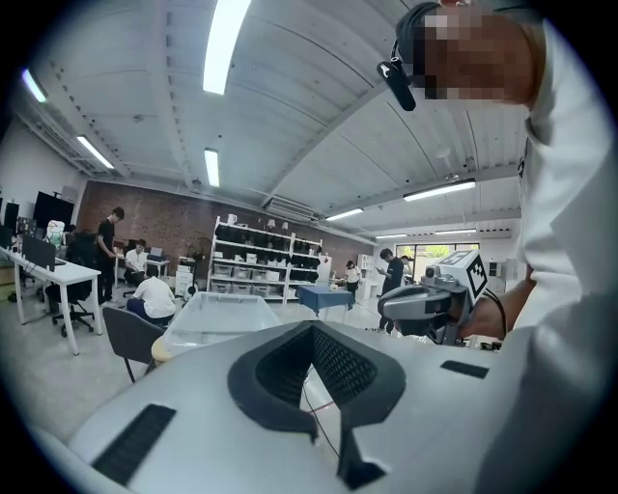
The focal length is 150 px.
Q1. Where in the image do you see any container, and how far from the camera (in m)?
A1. (217, 314), 0.83 m

